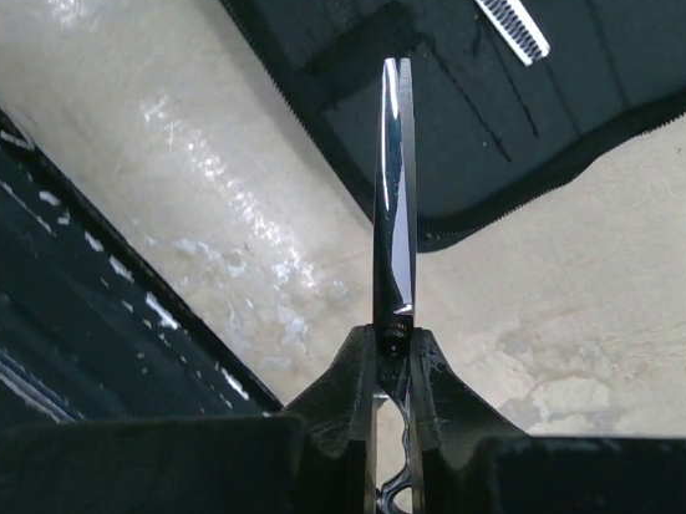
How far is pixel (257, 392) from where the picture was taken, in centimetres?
In camera coordinates, pixel (257, 392) has a depth of 24.6 cm.

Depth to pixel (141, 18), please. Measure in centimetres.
Pixel (141, 18) appears at a camera distance of 18.0 cm.

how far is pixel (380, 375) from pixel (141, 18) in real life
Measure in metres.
A straight line from pixel (141, 18) to pixel (380, 375) would be 0.144 m long.

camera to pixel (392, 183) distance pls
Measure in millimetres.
From the lens, pixel (392, 183) is about 129 mm away.

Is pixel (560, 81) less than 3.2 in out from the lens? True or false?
false

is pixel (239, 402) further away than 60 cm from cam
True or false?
false

